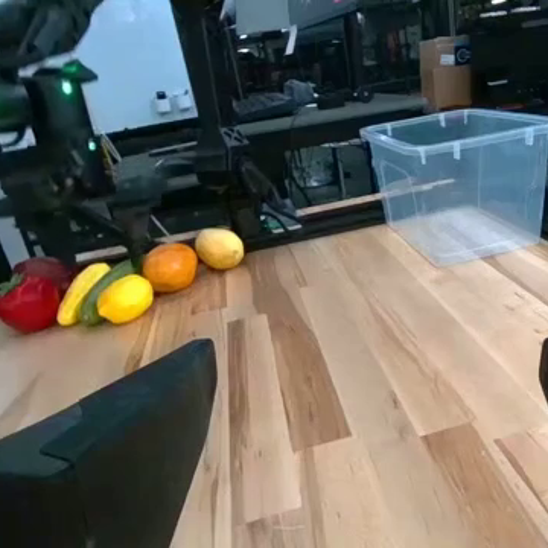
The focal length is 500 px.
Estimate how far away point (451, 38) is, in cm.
235.1
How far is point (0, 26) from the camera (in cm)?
47.1
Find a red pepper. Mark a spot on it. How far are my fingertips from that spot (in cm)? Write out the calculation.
Where the fingertips would meet: pixel (389, 359), depth ≈ 10.9 cm
Red pepper: pixel (29, 299), depth ≈ 58.0 cm
Ahead = object depth − fingertip depth = 58.0 − 10.9 = 47.1 cm
Right of the fingertips ≈ -38.0 cm
Down from the fingertips ≈ 1.0 cm
Total distance = √(ahead² + right² + down²) = √(47.1² + (-38.0)² + 1.0²) = 60.5 cm
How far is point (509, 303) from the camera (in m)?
0.494
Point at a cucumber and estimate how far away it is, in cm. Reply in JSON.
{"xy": [124, 268], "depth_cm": 63.5}
